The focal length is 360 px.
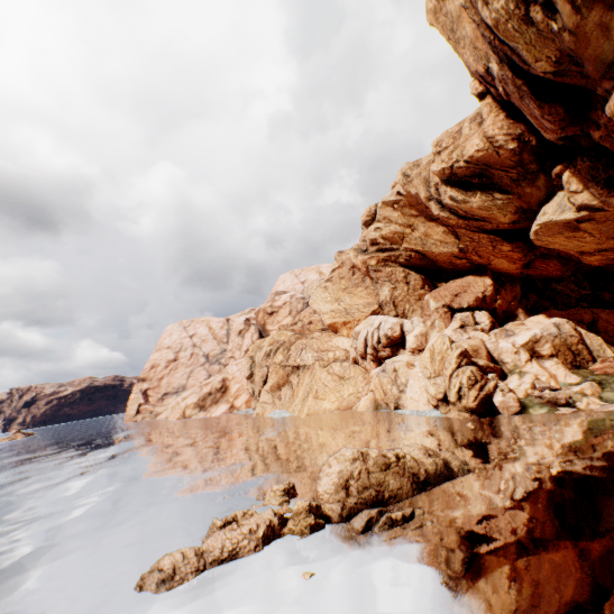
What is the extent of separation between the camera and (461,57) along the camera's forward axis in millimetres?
32512

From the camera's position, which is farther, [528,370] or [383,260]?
[383,260]

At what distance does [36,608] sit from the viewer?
13.3 meters

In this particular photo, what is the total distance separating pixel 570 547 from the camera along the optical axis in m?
11.3

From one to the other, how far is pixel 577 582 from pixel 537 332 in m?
33.7

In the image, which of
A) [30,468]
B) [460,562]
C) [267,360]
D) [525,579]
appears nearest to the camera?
[525,579]

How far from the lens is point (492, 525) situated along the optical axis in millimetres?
13538

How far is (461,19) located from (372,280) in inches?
1485

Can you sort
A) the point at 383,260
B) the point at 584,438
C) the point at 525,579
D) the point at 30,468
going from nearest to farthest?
the point at 525,579, the point at 584,438, the point at 30,468, the point at 383,260

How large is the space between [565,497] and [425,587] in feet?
28.0

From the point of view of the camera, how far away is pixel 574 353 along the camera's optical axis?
121 ft

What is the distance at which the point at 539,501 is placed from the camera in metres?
14.9

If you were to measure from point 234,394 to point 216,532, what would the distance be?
64.8 m

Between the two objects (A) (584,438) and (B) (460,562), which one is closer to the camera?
(B) (460,562)

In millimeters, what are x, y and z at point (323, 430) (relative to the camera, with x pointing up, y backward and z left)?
(-13709, -39462, -1970)

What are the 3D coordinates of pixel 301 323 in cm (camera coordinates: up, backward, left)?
(-381, -7898, 100)

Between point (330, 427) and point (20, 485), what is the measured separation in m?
30.8

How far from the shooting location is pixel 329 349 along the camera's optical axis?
6525 centimetres

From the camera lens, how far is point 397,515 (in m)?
15.0

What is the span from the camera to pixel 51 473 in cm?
3958

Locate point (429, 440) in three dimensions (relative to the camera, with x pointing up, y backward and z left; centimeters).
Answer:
(-1065, -2792, -979)

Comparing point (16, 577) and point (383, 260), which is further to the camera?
point (383, 260)

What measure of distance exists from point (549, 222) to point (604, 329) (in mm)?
18092
